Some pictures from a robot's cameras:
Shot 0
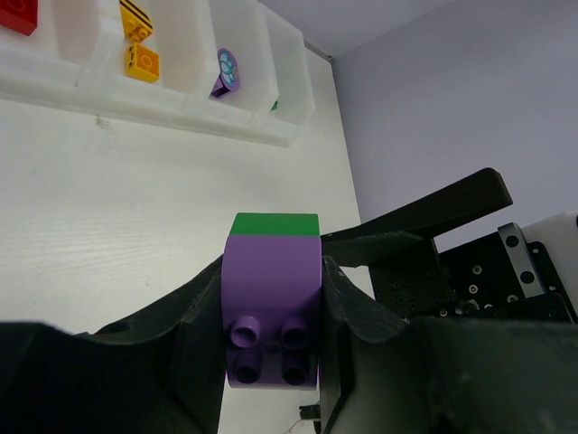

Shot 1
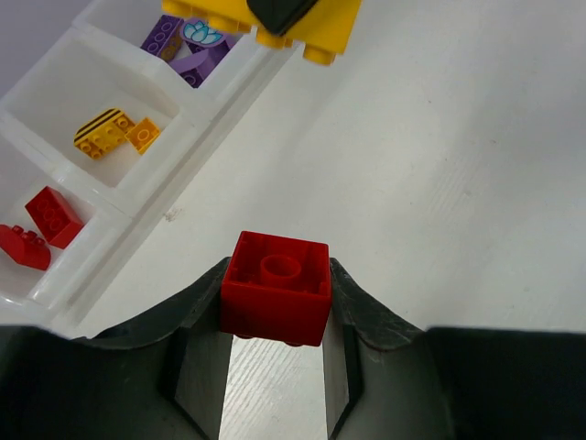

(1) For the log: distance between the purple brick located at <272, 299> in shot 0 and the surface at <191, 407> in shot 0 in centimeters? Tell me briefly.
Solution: Close to 3.6 centimetres.
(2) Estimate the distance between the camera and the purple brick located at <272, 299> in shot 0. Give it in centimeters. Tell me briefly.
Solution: 10.6 centimetres or so.
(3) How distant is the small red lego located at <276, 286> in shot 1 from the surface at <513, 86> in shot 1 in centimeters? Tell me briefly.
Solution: 32.8 centimetres
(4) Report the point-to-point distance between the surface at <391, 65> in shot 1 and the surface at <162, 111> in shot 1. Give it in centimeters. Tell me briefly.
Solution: Straight line: 24.5 centimetres.
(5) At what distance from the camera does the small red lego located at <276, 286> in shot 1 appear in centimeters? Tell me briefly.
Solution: 10.5 centimetres from the camera.
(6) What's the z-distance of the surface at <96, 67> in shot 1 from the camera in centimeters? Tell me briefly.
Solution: 39.6 centimetres.
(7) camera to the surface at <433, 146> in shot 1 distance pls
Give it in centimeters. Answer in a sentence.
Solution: I'd estimate 31.6 centimetres.
